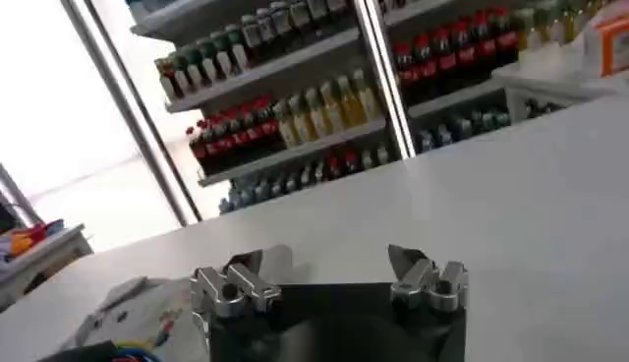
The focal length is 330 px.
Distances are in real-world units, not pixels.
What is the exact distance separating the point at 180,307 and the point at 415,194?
0.340 meters

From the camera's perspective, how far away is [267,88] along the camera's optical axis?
167.6 cm

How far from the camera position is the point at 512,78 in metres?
0.920

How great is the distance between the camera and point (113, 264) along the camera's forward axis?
2.191 feet

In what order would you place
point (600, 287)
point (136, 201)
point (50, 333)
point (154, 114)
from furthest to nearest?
point (136, 201) → point (154, 114) → point (50, 333) → point (600, 287)

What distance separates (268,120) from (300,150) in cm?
19.1

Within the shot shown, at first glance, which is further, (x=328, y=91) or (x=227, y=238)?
(x=328, y=91)

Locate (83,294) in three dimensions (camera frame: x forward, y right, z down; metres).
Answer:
(0.576, -0.421, 0.192)

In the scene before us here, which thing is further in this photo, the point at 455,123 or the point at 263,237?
the point at 455,123

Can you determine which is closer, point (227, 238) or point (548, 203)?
point (548, 203)

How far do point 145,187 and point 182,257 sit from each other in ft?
6.780

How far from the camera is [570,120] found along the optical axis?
0.505m

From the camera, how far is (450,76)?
125.9 cm

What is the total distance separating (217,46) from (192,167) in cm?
107.3

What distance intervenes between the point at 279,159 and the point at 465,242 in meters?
1.148

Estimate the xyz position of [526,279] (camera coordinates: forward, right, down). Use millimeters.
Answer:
(262, 169, 75)

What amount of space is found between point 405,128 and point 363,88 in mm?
245

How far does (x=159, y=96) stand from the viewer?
207.6 centimetres

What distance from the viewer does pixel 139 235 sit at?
2526 millimetres

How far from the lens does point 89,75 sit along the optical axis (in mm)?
2107

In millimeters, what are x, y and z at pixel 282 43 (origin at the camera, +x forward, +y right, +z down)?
(1339, -148, -591)

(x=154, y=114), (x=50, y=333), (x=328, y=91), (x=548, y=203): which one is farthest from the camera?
(x=154, y=114)

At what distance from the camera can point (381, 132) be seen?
1.522 metres
